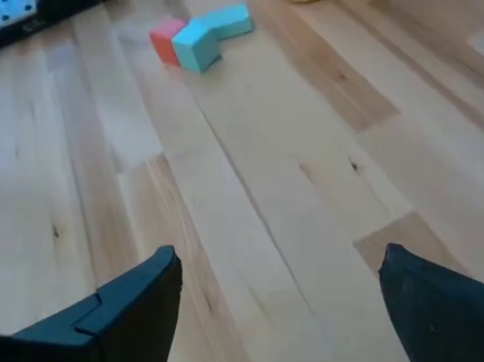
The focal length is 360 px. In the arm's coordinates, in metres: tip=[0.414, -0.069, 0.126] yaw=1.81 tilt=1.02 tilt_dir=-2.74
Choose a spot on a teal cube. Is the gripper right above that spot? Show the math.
Teal cube: at (195, 44)
Spot straight below the gripper: (317, 357)
Offset right in the image: about -0.075 m
Offset up in the image: about 0.261 m
Image right, in the arm's axes = (cos(yaw), sin(yaw)) = (cos(1.81), sin(1.81)) = (-0.237, 0.972)
Image up, in the arm's axes = (-sin(yaw), cos(yaw)) = (-0.972, -0.237)
Move = offset right * image right + offset up * image up = -0.075 * (-0.237, 0.972) + 0.261 * (-0.972, -0.237) = (-0.236, -0.135) m
New position = tip + move = (0.414, -0.069) + (-0.236, -0.135) = (0.178, -0.204) m
Distance to move = sqrt((-0.236)^2 + (-0.135)^2) = 0.272 m
Lined up (within 0.02 m)? 0.272 >= 0.02, so no
